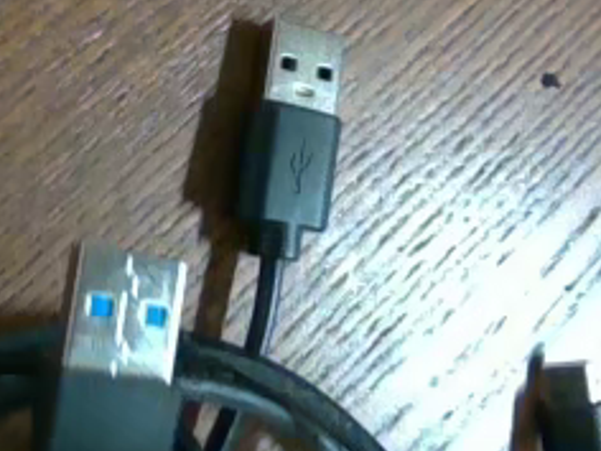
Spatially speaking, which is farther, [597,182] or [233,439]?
[597,182]

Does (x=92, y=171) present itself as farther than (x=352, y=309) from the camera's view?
No

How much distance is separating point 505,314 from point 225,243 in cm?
5.6

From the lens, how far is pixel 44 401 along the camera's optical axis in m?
0.082

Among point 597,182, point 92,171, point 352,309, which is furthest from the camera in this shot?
point 597,182

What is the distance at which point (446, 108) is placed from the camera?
0.473 ft

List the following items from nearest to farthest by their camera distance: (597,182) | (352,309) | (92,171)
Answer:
1. (92,171)
2. (352,309)
3. (597,182)

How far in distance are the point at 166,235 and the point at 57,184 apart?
0.018 m

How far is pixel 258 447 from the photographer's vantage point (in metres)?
0.129

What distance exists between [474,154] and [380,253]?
25mm

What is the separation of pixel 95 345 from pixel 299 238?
0.165 feet

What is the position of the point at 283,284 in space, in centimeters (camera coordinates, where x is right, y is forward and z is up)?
(-0.3, 13.0, -0.9)

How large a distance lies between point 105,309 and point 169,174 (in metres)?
0.042

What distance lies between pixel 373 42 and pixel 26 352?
73 millimetres

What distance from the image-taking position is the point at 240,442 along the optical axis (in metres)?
0.127

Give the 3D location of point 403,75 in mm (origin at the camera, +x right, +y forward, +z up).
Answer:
(16, 139, 25)

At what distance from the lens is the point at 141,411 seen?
0.271 ft

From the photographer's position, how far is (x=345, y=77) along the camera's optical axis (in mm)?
134

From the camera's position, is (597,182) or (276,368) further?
(597,182)

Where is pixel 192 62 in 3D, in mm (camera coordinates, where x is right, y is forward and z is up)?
(-16, 120, 24)

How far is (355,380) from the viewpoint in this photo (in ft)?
0.451

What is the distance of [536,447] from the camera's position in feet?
0.518

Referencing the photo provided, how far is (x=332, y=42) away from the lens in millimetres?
130
